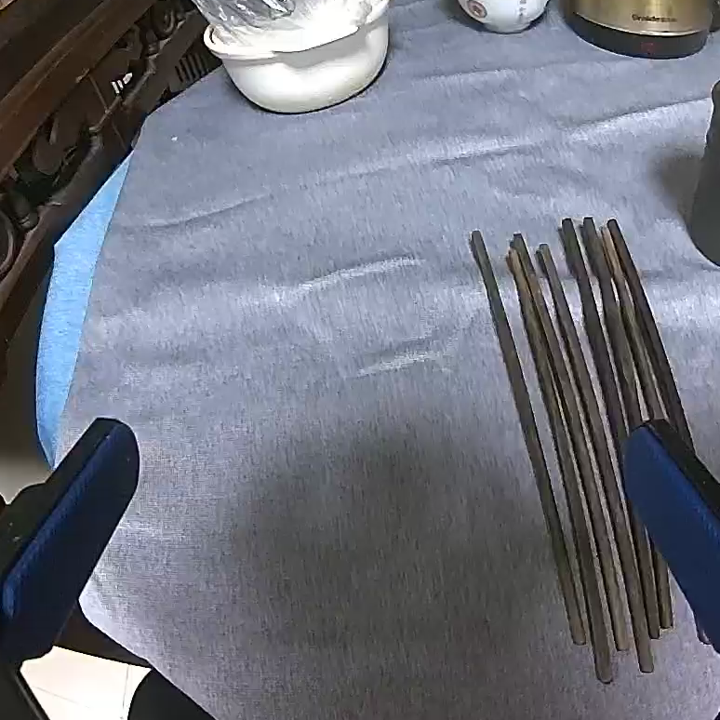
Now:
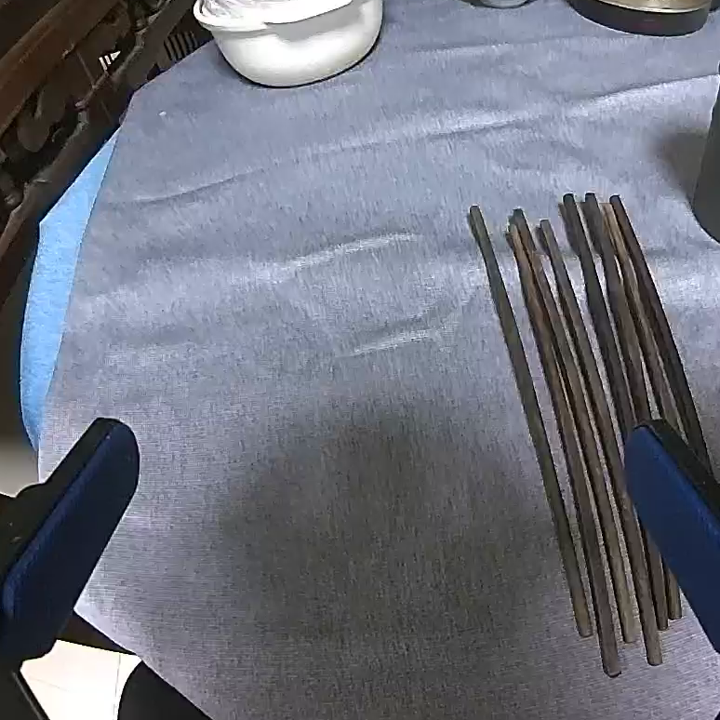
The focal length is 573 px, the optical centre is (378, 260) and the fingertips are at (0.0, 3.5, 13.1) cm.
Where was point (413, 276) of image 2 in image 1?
[416, 299]
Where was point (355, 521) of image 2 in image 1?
[359, 534]
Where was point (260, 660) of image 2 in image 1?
[265, 665]
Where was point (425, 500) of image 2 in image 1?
[426, 515]
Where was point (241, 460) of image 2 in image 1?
[250, 476]
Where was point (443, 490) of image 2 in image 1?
[443, 505]
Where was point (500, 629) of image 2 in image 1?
[497, 637]
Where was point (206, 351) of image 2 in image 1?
[217, 371]
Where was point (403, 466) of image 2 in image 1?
[405, 482]
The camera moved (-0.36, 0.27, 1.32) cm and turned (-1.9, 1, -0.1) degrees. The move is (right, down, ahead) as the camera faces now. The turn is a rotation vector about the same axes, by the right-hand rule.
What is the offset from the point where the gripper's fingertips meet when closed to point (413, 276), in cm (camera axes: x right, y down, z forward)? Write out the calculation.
Same point in image 1: (416, 299)
Lens distortion: small
With the camera's turn undone = (416, 299) rotated by (1.9, -1, 0.1) degrees = (406, 280)
Disparity in x = 406 - 413 = -7 px, too small to triangulate
Depth by eye ≈ 33.3 cm
Right of the camera = (x - centre x) × depth / focal length = (413 - 378) × 33.3 / 573 = 2.0 cm
Down from the camera = (y - centre y) × depth / focal length = (276 - 260) × 33.3 / 573 = 0.9 cm
From the fingertips = (right, down, depth) - fingertips = (2.0, 0.9, 33.3) - (0.0, 3.5, 13.1) = (2.0, -2.6, 20.2) cm
Between the fingers? no
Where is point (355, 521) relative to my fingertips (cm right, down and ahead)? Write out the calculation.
Same point in image 1: (359, 534)
Lens distortion: too large to triangulate
Depth by eye ≈ 24.5 cm
Right of the camera ≈ -1.0 cm
Down from the camera ≈ 12.1 cm
From the fingertips = (right, down, depth) - fingertips = (-1.0, 12.1, 24.5) - (0.0, 3.5, 13.1) = (-1.0, 8.6, 11.4) cm
Between the fingers? no
